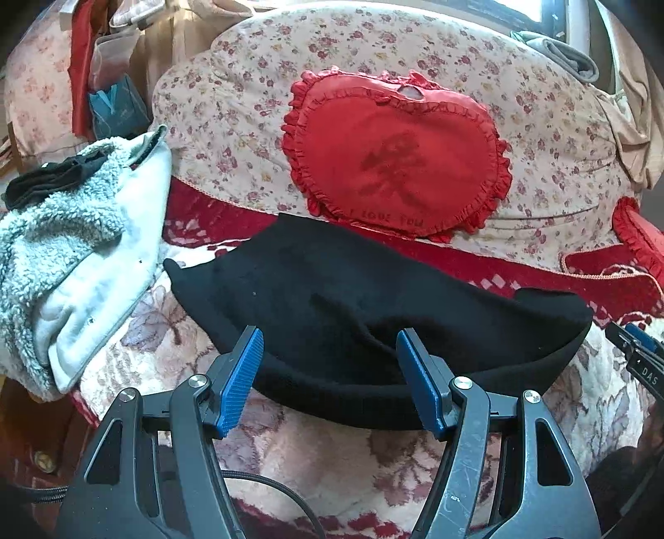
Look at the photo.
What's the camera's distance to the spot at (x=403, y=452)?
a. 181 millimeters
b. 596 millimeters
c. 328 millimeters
a
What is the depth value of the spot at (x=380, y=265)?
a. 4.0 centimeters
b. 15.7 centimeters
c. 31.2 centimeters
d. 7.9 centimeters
c
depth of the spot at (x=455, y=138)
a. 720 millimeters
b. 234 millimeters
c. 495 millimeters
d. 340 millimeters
d
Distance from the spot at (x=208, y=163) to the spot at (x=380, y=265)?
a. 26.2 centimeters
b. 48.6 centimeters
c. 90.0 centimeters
b
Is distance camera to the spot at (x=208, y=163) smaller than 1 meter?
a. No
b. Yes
b
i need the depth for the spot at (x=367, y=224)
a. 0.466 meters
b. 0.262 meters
a
